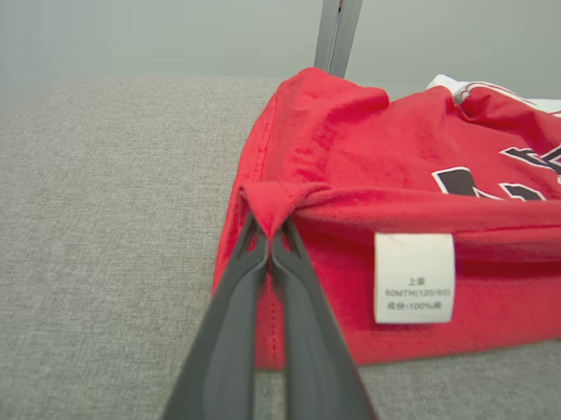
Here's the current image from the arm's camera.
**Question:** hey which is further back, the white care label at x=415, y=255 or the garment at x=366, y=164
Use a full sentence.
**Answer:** Comparing the garment at x=366, y=164 and the white care label at x=415, y=255, the more distant object is the garment.

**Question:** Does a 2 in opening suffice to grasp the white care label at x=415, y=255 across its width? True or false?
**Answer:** true

